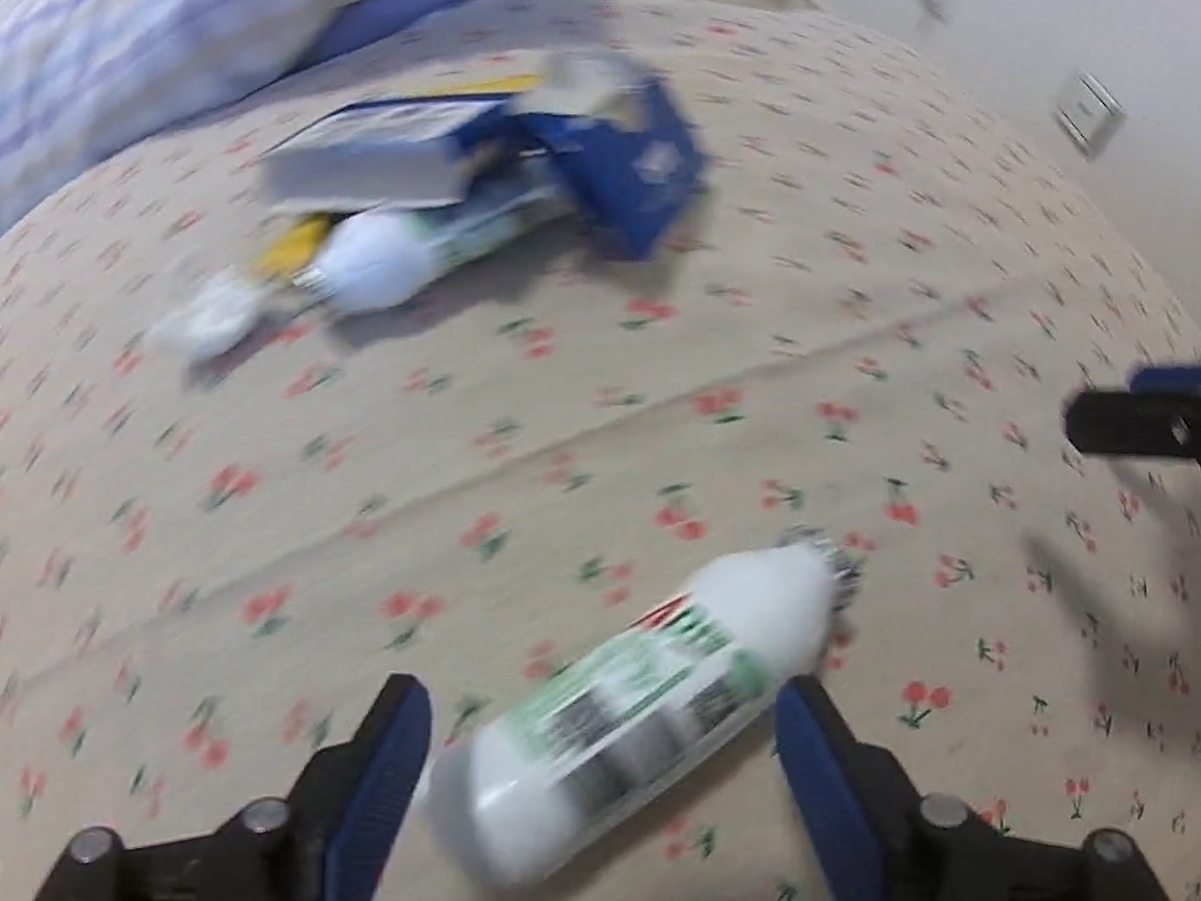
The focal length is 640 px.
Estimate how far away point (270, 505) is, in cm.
17.7
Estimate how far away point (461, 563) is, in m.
0.174
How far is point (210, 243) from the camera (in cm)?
22.2
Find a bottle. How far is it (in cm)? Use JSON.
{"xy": [514, 798], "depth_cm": 11.9}
